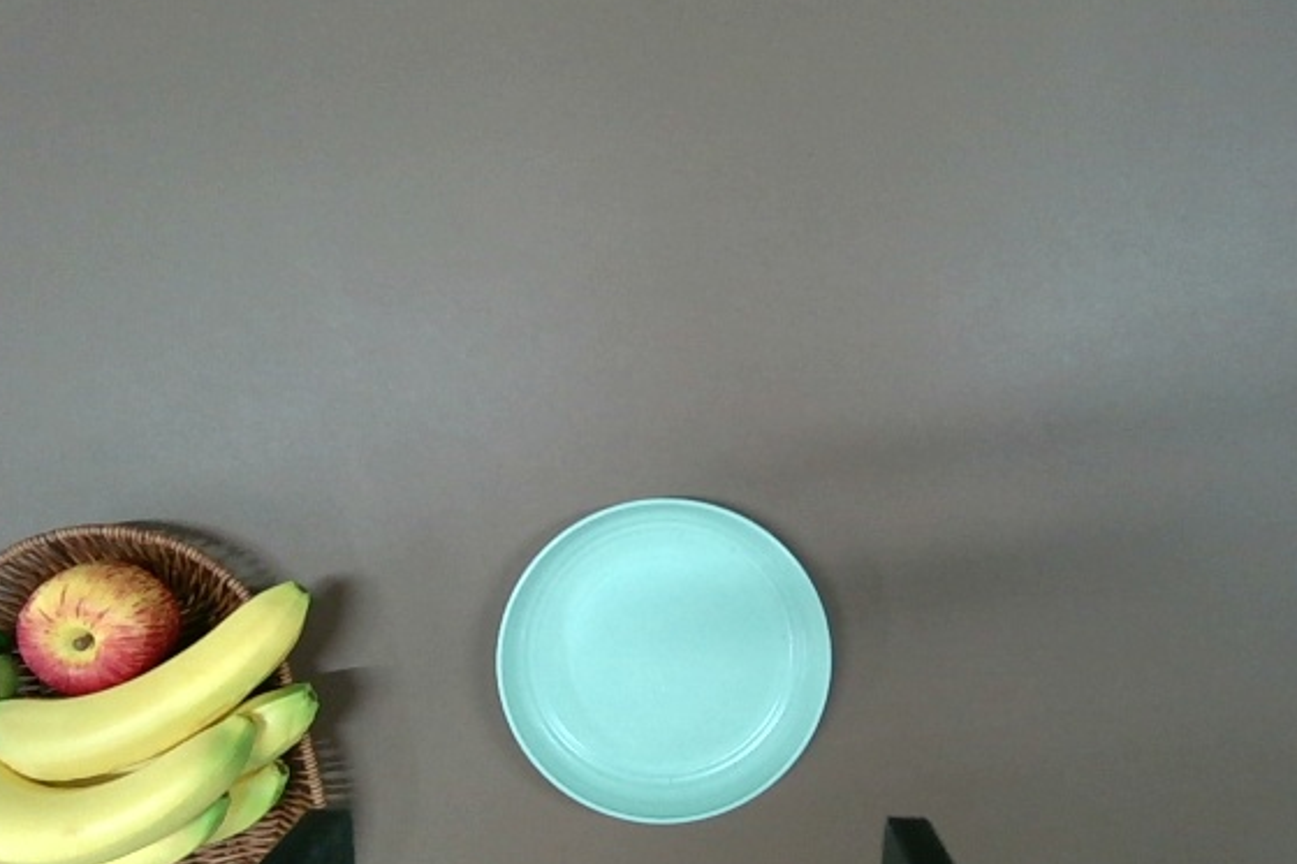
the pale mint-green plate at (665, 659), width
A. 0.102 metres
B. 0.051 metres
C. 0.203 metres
C
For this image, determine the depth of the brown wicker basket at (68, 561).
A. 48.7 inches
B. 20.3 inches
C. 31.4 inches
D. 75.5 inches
B
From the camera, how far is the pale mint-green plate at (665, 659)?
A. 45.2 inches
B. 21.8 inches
B
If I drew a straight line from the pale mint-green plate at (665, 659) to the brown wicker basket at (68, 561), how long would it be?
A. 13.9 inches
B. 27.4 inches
A
